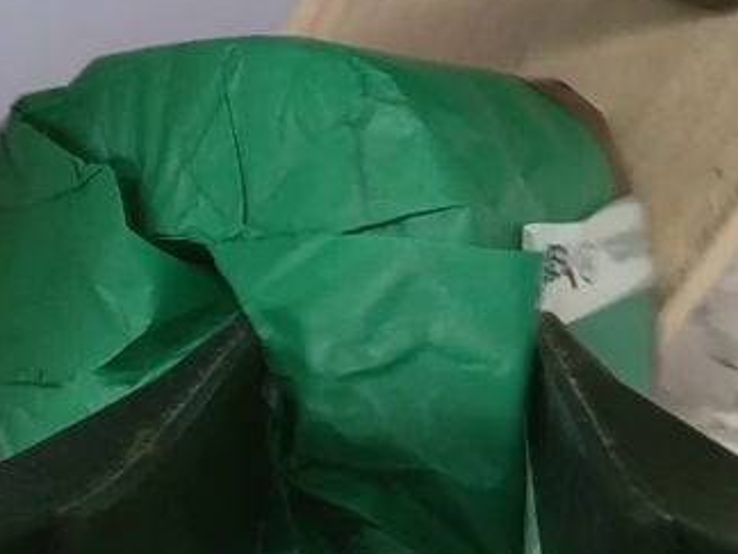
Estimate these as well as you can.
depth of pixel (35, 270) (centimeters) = 15.4
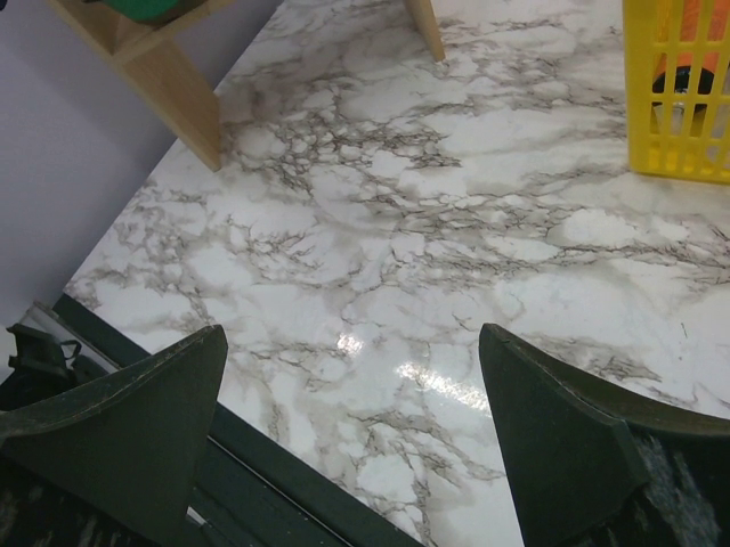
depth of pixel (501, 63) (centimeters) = 59.7
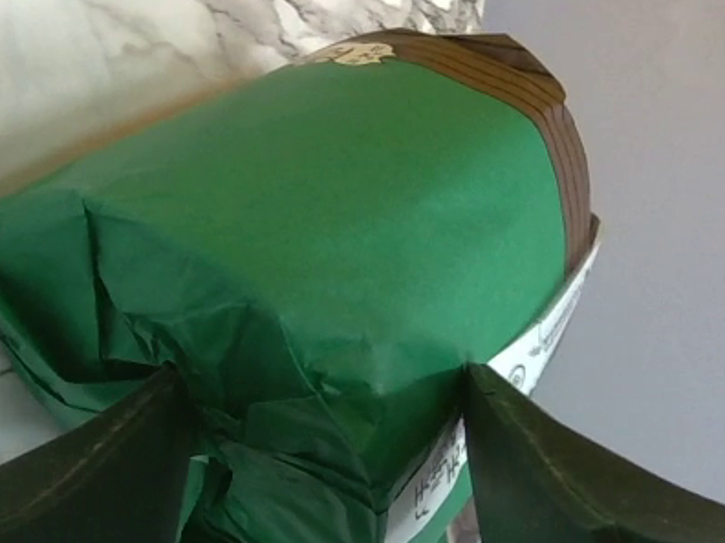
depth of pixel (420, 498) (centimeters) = 13.6
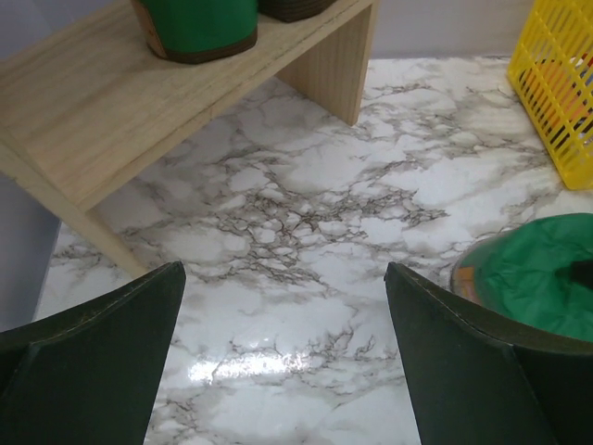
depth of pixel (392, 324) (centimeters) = 44.1
